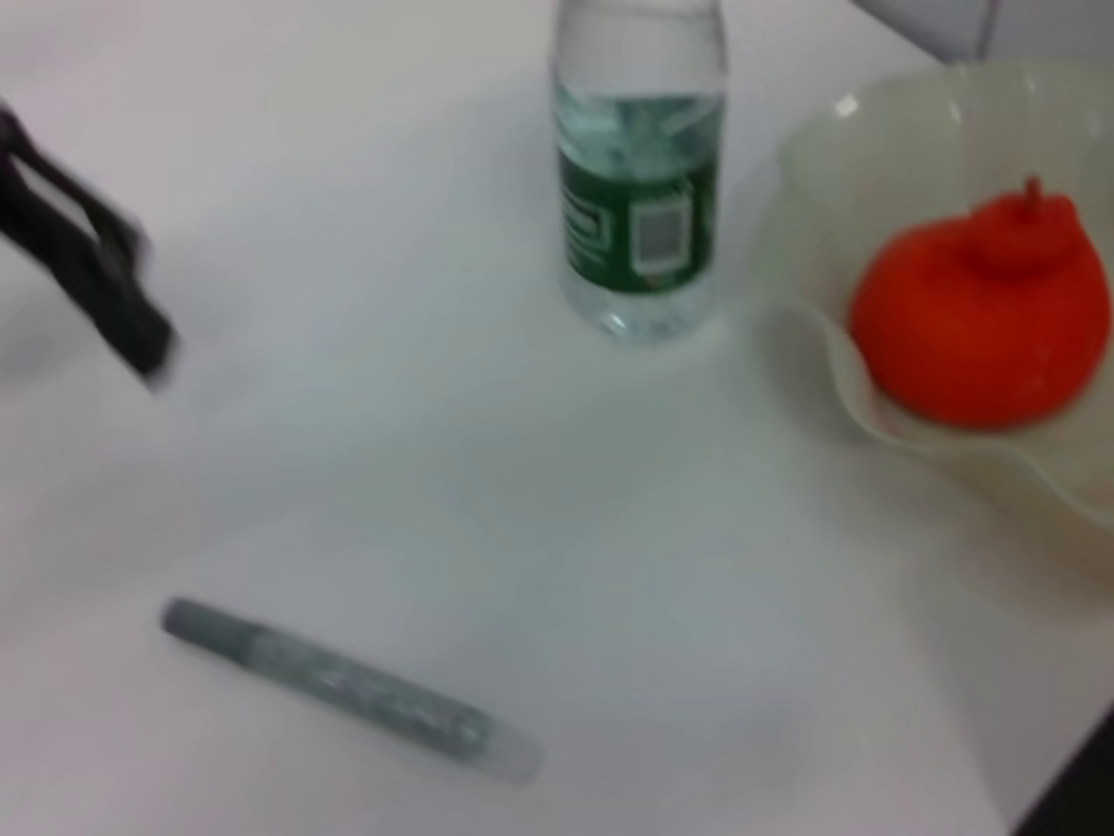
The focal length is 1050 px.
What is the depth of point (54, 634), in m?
0.352
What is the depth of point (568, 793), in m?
0.311
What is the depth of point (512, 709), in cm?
32.8
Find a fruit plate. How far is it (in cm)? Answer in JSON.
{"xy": [918, 148], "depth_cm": 42.6}
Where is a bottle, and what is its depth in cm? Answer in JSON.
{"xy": [639, 65], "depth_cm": 33.2}
